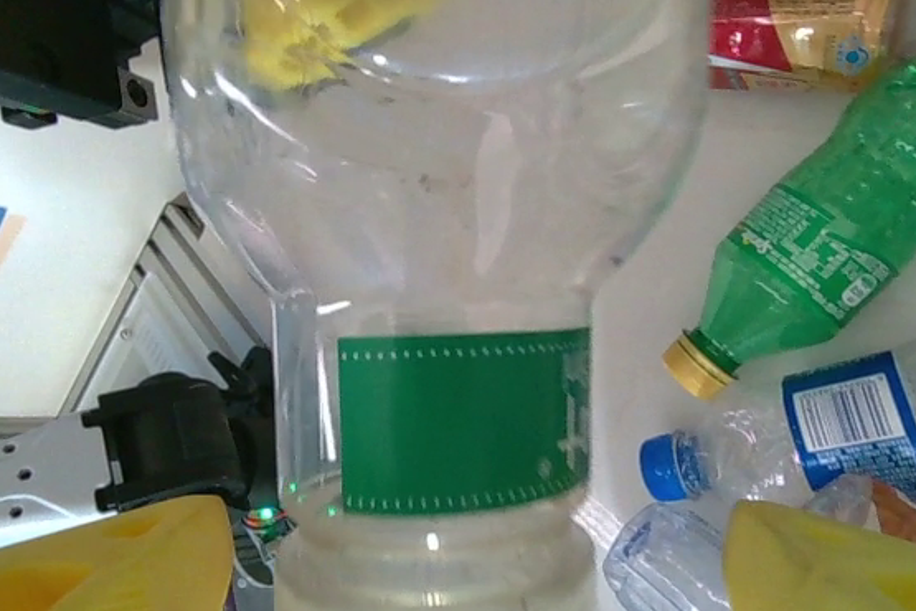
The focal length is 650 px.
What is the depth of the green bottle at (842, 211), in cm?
25.6
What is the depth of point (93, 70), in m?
0.115
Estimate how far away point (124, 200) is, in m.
0.605
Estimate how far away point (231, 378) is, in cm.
50.6
